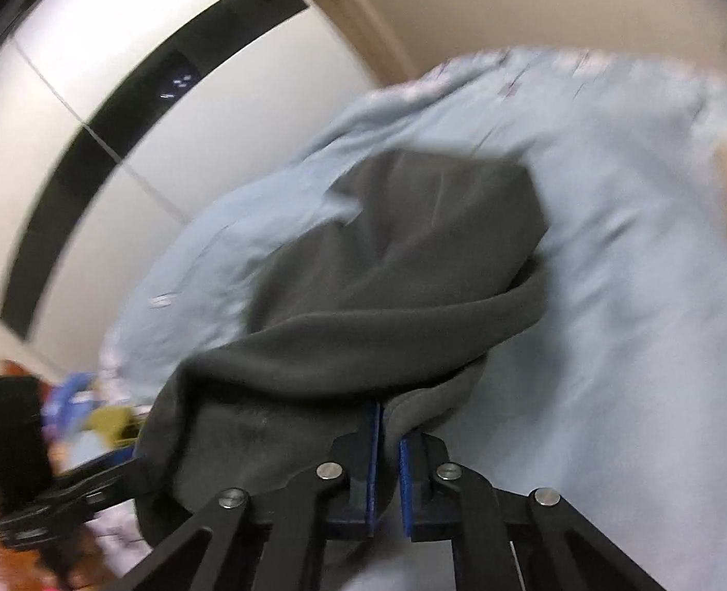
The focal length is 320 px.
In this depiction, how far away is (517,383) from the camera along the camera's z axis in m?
0.195

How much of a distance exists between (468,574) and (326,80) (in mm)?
1516

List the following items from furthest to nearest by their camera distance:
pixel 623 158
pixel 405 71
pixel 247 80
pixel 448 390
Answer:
pixel 405 71
pixel 247 80
pixel 623 158
pixel 448 390

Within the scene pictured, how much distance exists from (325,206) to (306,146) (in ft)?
1.202

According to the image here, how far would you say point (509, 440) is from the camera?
0.582 feet

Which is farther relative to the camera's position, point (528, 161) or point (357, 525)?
point (528, 161)

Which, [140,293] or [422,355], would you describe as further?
[140,293]

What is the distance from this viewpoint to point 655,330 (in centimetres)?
14.0

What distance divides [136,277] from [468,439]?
4.769ft

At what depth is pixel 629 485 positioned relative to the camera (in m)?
0.111

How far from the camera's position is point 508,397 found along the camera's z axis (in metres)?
0.194

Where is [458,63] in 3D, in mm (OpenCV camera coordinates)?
(282, -745, 781)

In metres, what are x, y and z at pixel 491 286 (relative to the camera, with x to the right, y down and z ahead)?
(0.051, -0.004, 0.122)

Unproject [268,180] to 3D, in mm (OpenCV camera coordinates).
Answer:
(-201, -246, 623)

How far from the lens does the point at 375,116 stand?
2.298 feet

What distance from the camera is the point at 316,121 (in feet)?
4.053

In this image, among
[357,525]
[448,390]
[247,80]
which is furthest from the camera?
[247,80]

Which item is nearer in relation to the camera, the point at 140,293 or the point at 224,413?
the point at 224,413

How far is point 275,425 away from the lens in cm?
11.7

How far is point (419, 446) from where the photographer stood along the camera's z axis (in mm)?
83

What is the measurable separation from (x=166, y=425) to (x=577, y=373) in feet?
0.799

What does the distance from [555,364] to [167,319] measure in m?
0.657

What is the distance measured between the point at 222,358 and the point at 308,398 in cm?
4.1
